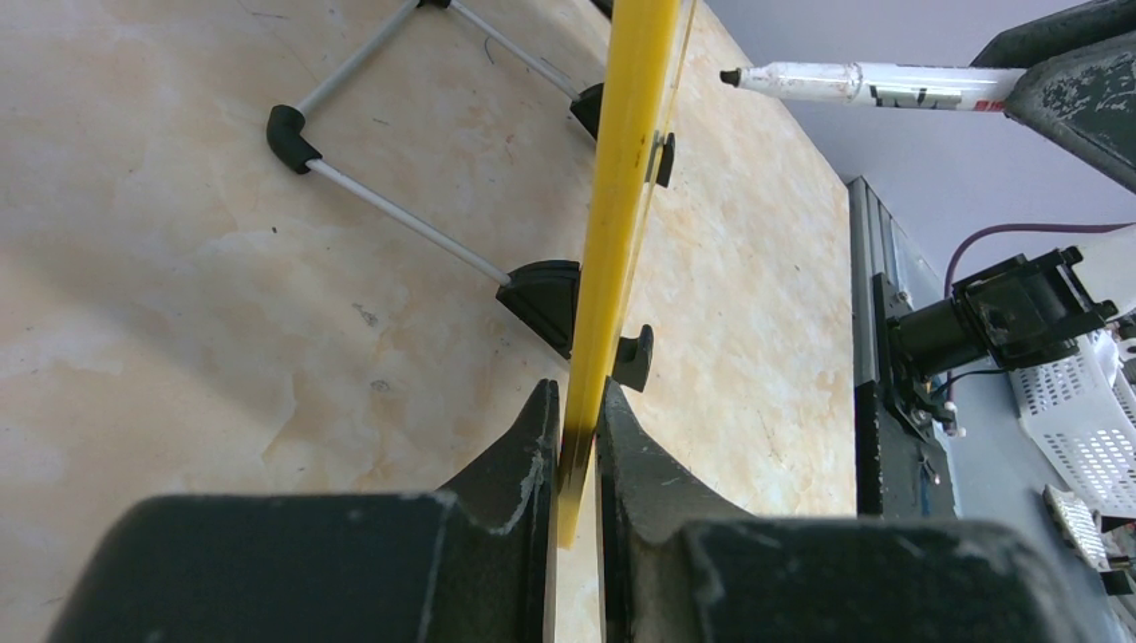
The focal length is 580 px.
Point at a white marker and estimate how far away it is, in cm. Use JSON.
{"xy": [858, 83], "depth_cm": 13.8}
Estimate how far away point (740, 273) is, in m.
0.412
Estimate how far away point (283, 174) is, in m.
0.200
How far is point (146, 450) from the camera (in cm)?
14.3
